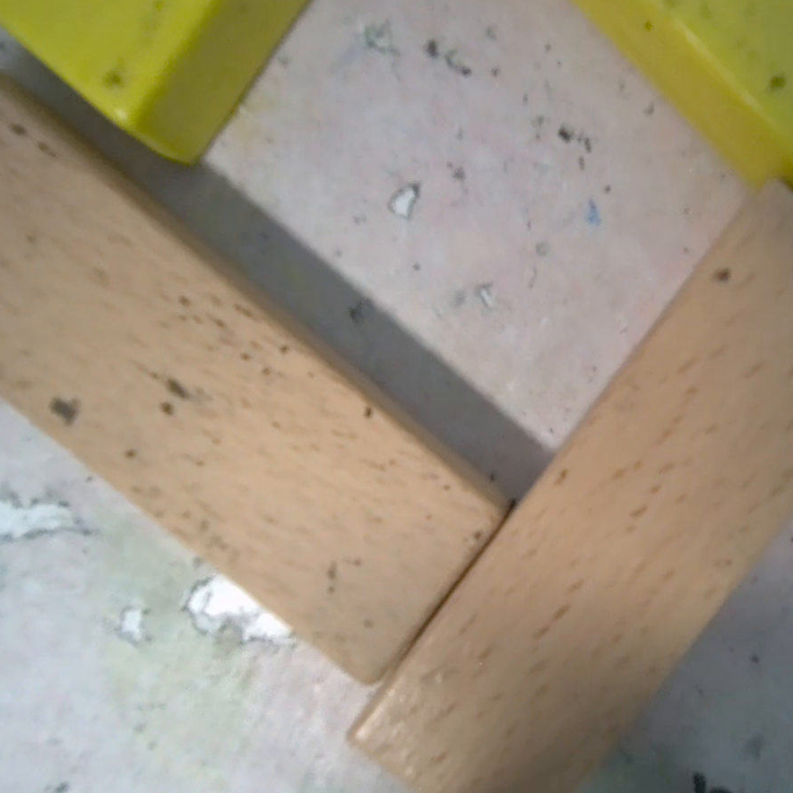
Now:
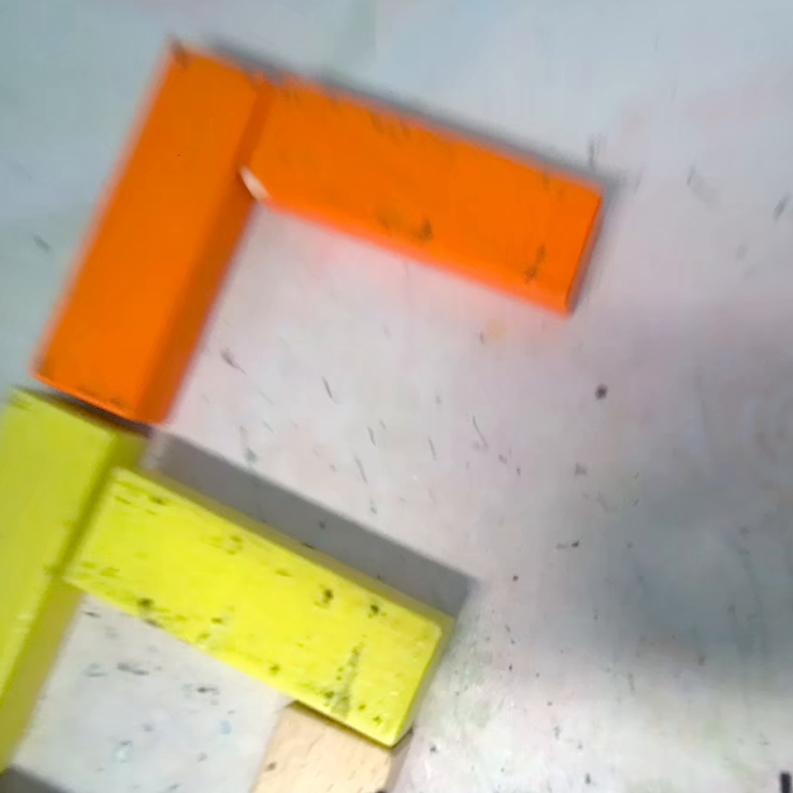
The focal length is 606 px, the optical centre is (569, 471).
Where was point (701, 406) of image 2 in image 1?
out of view
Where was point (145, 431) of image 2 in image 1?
out of view
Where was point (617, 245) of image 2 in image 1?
out of view
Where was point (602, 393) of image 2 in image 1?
out of view
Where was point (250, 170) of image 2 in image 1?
out of view
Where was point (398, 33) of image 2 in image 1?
out of view
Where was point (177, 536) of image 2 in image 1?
out of view
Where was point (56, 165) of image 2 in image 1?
out of view
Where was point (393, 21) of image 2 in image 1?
out of view
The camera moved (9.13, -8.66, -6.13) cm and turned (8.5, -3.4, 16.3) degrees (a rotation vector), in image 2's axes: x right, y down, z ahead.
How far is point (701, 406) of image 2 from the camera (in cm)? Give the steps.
Match in image 1: out of view, so can't triangulate
Depth by eye ~ 16.1 cm
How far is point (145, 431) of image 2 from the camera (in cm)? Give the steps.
Match in image 1: out of view, so can't triangulate
Depth by eye ~ 16.6 cm
